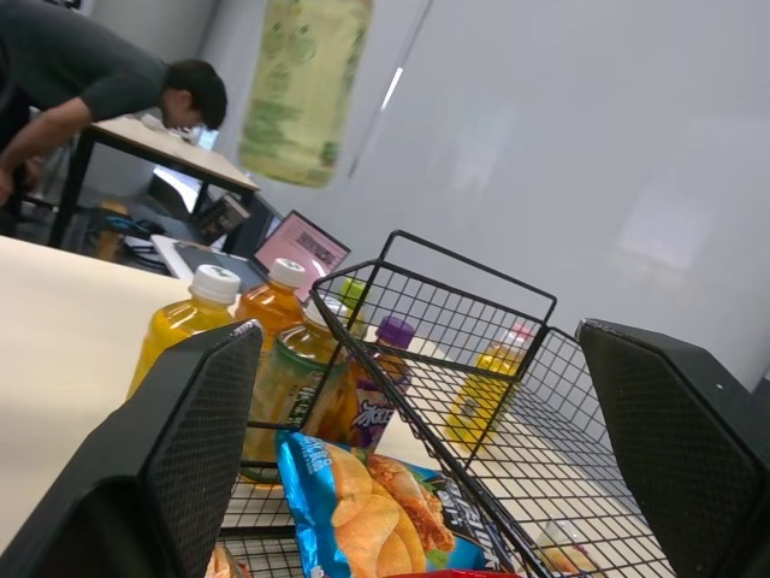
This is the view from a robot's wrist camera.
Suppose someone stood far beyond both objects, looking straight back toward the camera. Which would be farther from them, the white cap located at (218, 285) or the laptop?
the white cap
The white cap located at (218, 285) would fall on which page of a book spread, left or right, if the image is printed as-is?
left
